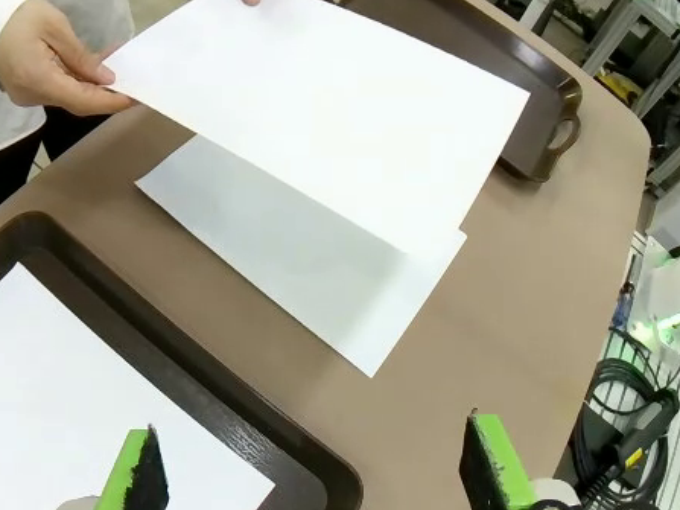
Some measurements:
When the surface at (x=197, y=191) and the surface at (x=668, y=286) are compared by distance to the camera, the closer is the surface at (x=197, y=191).
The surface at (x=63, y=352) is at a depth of 415 mm.
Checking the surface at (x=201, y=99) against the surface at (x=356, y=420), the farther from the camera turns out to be the surface at (x=356, y=420).
